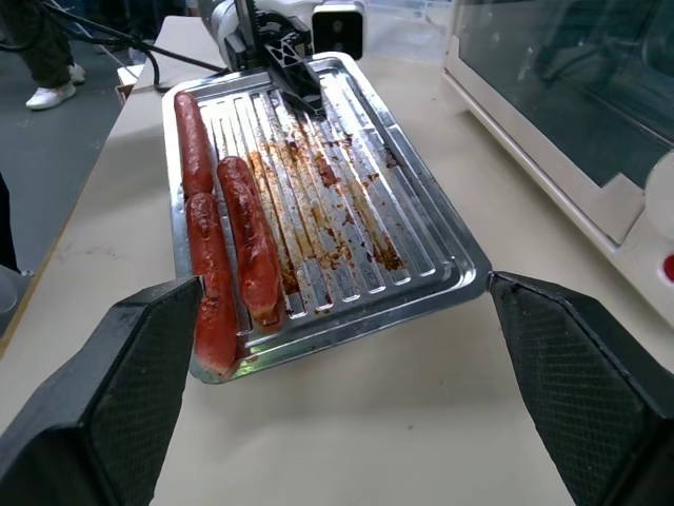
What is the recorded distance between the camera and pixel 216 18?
0.334 meters

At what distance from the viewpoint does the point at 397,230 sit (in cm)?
23.6

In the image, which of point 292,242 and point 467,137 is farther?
point 467,137

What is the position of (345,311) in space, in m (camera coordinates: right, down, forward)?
(0.007, 0.028, 0.203)

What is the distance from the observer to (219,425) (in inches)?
7.15

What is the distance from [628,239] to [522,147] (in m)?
0.105

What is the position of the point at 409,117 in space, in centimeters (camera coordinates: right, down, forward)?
(7.2, -12.5, 38.3)

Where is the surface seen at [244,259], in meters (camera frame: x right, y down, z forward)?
(-0.043, 0.003, 0.209)

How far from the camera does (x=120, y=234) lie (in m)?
0.272

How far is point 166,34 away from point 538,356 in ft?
2.018

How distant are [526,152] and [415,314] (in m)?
0.162

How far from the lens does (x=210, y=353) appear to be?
17.4 cm

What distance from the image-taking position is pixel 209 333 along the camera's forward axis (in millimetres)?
178

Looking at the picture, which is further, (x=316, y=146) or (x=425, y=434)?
(x=316, y=146)

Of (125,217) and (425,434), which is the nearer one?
(425,434)

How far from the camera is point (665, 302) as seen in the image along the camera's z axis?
0.642 ft

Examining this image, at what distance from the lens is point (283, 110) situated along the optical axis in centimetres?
30.2

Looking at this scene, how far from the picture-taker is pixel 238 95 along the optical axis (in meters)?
0.312

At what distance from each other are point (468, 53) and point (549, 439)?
342 millimetres

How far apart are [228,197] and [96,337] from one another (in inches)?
7.31

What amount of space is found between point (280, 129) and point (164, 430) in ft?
0.822
